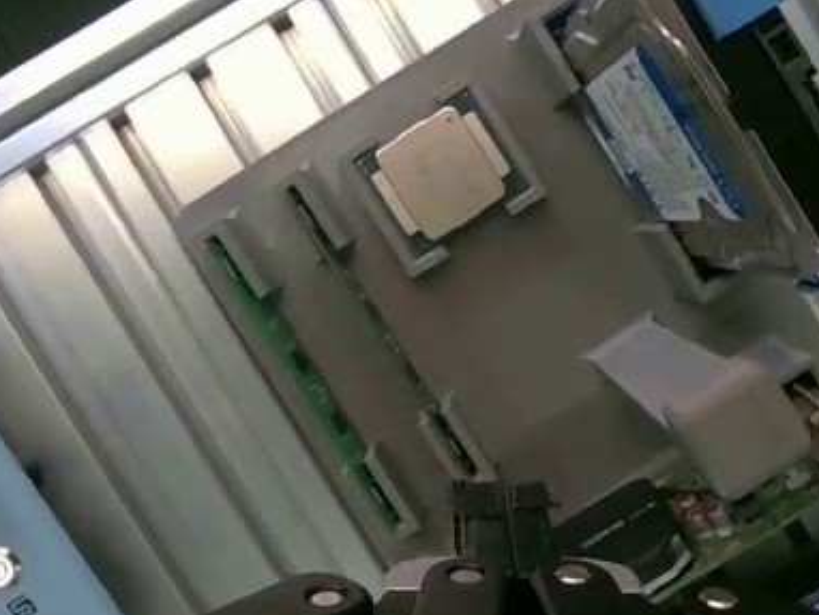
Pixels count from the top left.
Prompt: Does the silver processor at column 442, row 172 stretch wider than 4 inches?
Response: Nope.

Prompt: Is there a blue-framed hard drive in this image?
Response: Yep.

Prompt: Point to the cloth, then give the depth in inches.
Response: I can't spot any cloth.

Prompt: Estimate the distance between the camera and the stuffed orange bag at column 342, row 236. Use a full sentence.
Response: I'd need a view that shows the stuffed orange bag, and this one doesn't.

